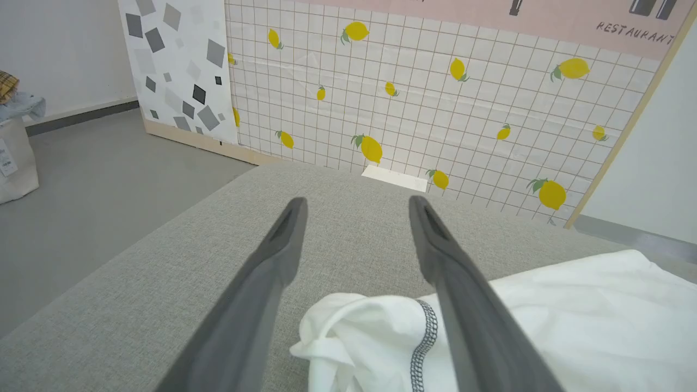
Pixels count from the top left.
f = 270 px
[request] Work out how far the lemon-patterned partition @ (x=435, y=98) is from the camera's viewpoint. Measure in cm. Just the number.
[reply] 81.1
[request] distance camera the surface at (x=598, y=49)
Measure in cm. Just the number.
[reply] 63.2
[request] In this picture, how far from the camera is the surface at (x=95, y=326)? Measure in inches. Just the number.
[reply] 8.0
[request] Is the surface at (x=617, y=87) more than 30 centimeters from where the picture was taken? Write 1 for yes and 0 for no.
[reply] 1
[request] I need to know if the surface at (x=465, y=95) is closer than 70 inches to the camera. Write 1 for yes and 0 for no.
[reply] 1
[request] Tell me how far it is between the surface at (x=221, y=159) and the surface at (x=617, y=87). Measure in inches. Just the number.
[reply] 54.4
